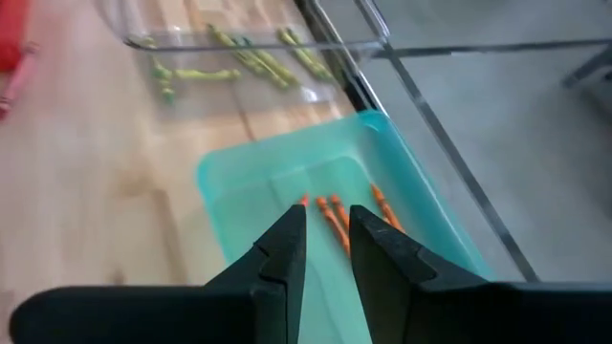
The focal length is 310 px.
**Question:** Euclidean distance, fingertips → the teal tray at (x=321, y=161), in cm?
**Answer:** 22 centimetres

**Question:** you're the gripper. is the pink crayon less than 70 centimetres from your fingertips? Answer yes or no.
**Answer:** yes

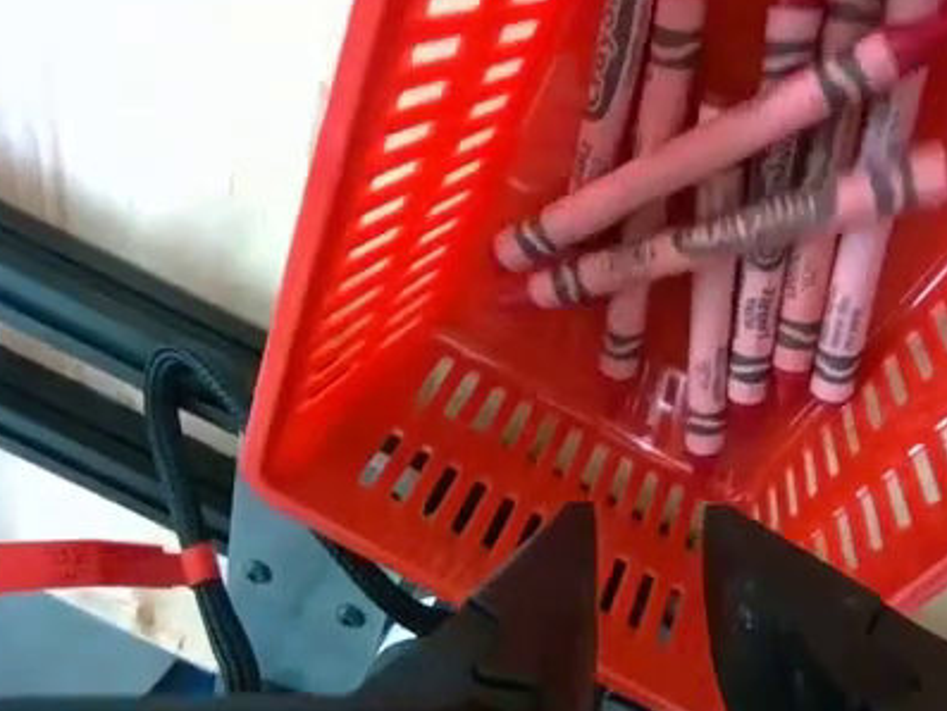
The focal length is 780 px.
**Question:** Euclidean distance, fingertips → the pink-red crayon at (x=857, y=75), in cm?
**Answer:** 8 centimetres

**Question:** you're the gripper. is the pink crayon at (x=852, y=297) less than 10 centimetres from your fingertips? Answer yes or no.
**Answer:** yes

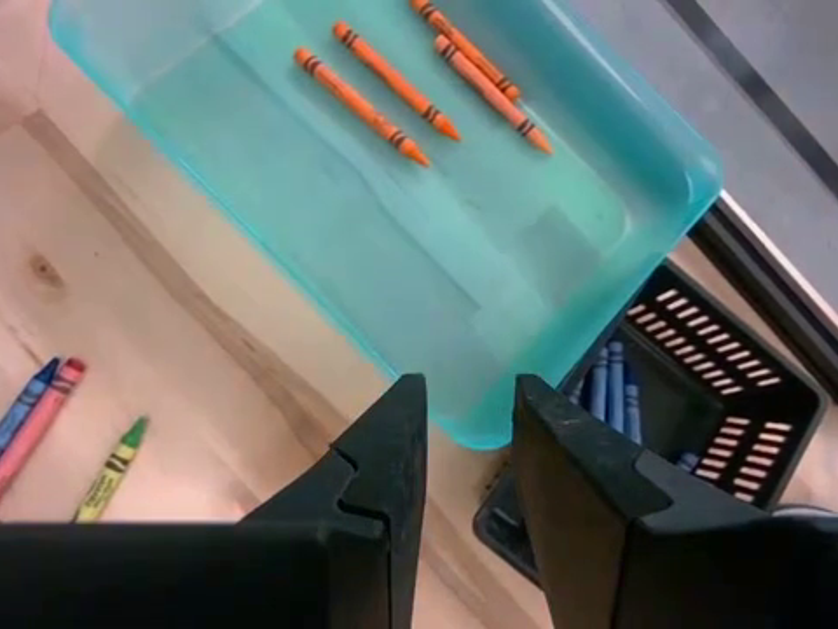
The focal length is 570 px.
**Question:** Euclidean distance, fingertips → the blue crayon at (x=20, y=409), in cm?
**Answer:** 24 centimetres

**Question:** you're the gripper. is the teal translucent plastic tray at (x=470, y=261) less than 10 centimetres from your fingertips? Answer yes or no.
**Answer:** no

